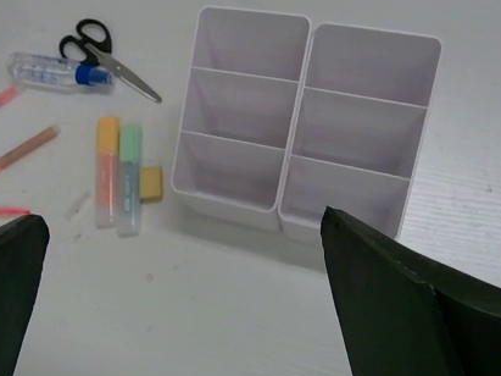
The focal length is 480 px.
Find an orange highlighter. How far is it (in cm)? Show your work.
Location: (106, 165)
Edges: (106, 227), (108, 117)
Size in the image = √((108 − 106)² + (227 − 117)²) = 110 px
Actual size ≈ 11.7 cm
Depth = focal length × actual size ÷ size in the image = 480 × 11.7 ÷ 110 = 51.1 cm
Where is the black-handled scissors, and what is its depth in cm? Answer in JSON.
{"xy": [98, 49], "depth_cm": 57.5}
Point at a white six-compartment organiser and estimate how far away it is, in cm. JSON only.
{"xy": [304, 120], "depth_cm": 40.8}
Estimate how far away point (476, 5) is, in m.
0.50
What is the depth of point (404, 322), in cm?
9.0
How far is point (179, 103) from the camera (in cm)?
53.0
